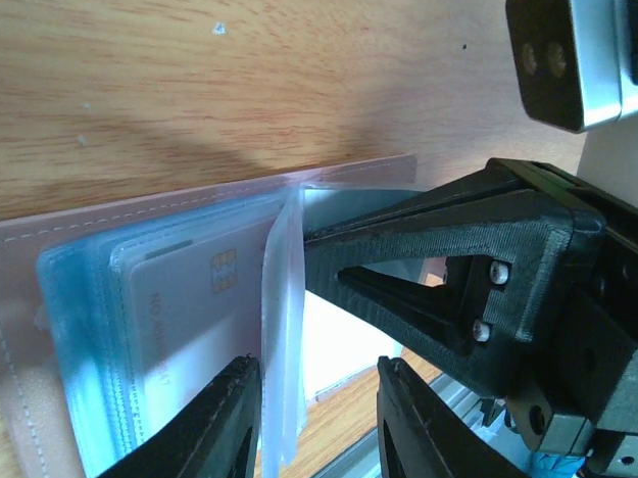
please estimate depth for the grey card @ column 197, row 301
I'd estimate 4.2 inches.
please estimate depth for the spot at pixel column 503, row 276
I'd estimate 4.5 inches.
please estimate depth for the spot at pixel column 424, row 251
I'd estimate 4.7 inches.
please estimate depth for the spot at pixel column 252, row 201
I'd estimate 4.7 inches.
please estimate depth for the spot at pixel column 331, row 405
I'd estimate 7.8 inches.
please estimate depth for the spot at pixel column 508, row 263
I'd estimate 4.4 inches.
